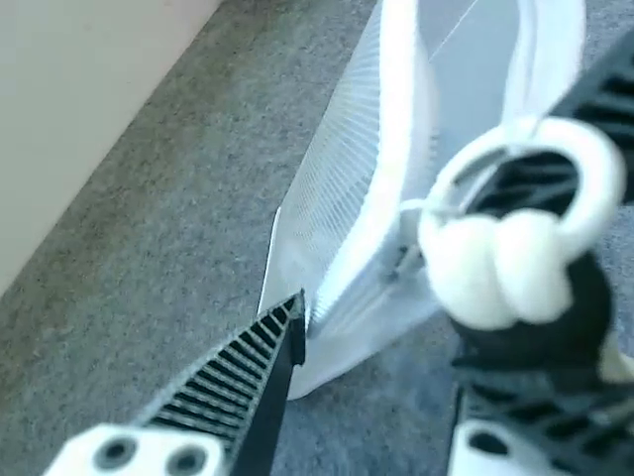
farther from lens, the point at [205, 72] or the point at [424, 374] - the point at [205, 72]
sensor-to-point at [103, 114] distance - 0.461 meters
far object the point at [96, 222] vs the point at [80, 371] - the point at [96, 222]
the point at [234, 418] depth value - 0.086 meters
Euclidean the point at [205, 72]–the point at [80, 371] - 0.312 meters
depth to the point at [215, 145] - 0.402 meters
